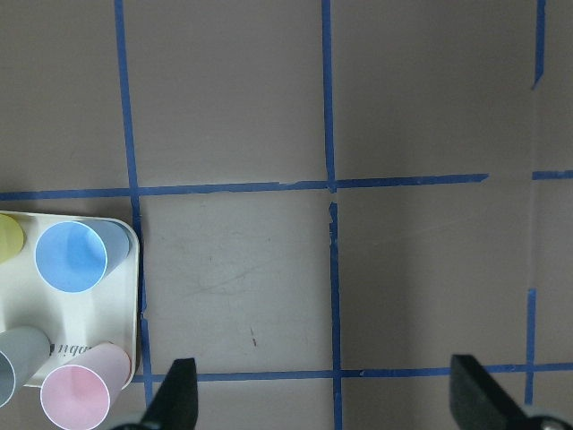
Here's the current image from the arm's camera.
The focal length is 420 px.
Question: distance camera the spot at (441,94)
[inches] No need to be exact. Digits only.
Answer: 19

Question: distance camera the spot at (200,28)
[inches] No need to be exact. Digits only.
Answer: 19

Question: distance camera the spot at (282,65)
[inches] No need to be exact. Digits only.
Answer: 19

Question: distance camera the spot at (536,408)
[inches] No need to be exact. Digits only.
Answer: 21

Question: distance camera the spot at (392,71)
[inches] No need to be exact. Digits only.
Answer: 19

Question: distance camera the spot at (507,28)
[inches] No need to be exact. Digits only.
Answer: 19

